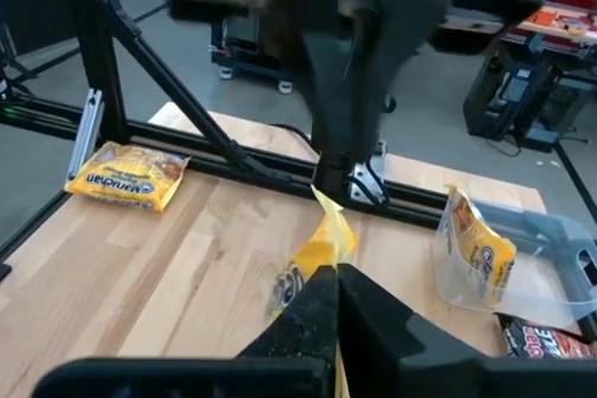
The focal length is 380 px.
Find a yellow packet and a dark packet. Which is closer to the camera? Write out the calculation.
Yellow packet: at (130, 176), depth ≈ 54.0 cm
Dark packet: at (535, 340), depth ≈ 43.1 cm
Depths: 43.1 < 54.0
Closer: dark packet
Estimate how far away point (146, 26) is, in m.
3.237
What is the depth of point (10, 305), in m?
0.410
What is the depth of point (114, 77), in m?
0.549
